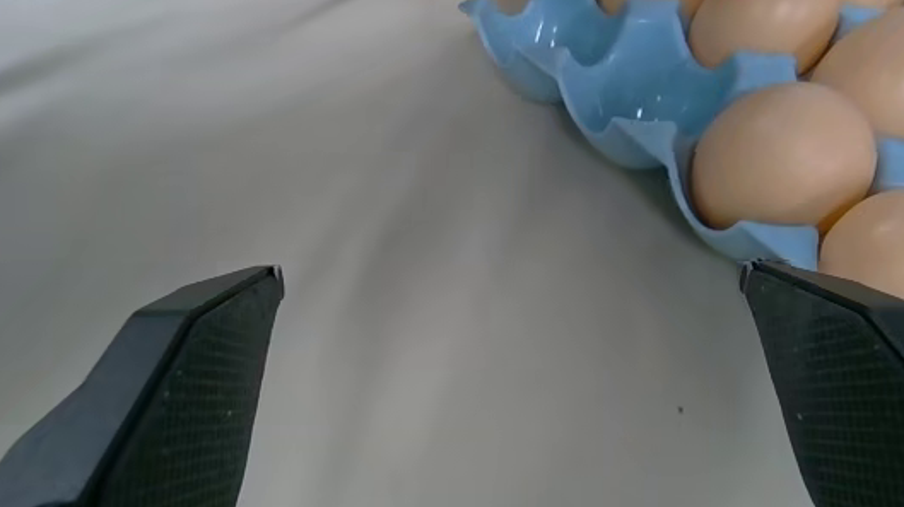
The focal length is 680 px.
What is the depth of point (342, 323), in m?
0.184
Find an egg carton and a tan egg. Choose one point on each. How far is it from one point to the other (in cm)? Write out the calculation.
Egg carton: at (629, 81), depth ≈ 22.3 cm
Tan egg: at (776, 4), depth ≈ 20.9 cm
Gap across the image ≈ 4.8 cm
Depth gap = 22.3 − 20.9 = 1.4 cm
Straight-line distance = √(gap across the image² + depth gap²) = √(4.8² + 1.4²) = 5.0 cm
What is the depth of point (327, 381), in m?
0.172
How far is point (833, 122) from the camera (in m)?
0.167
